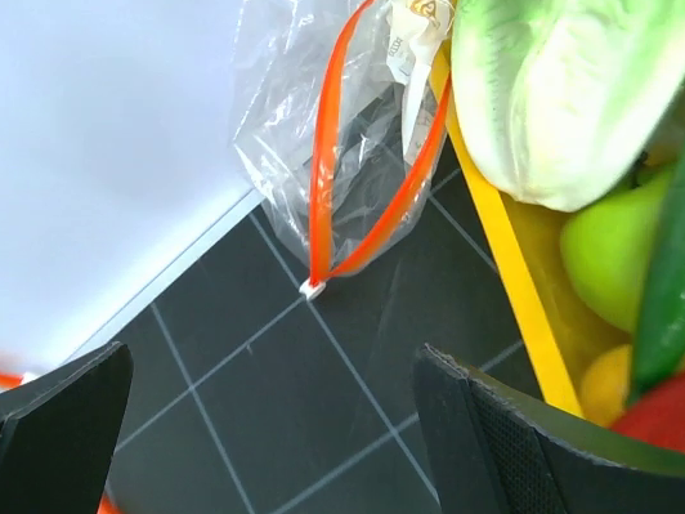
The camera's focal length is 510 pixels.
Along the image's vertical axis, the bag seen at column 326, row 112 is displaced from the pepper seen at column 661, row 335 in this direction: up.
In this photo, the way the bag seen at column 326, row 112 must go, left or right, to reach the pepper is right.
the bag seen at column 326, row 112 is the destination; in depth from the camera, the pepper goes farther
